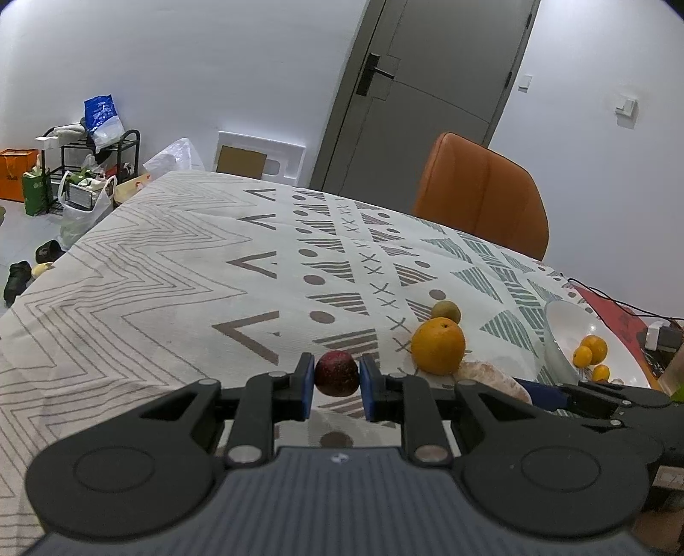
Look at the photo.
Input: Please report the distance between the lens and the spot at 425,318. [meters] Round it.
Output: 0.28 meters or so.
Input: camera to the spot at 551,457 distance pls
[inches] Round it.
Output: It's 2 inches away.
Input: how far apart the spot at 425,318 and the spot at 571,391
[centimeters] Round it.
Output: My estimate is 14 centimeters.
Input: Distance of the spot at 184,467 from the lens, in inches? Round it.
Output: About 2 inches from the camera.
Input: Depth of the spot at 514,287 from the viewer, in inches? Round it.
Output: Somewhere near 15 inches.
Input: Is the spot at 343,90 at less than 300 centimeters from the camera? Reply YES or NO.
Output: YES
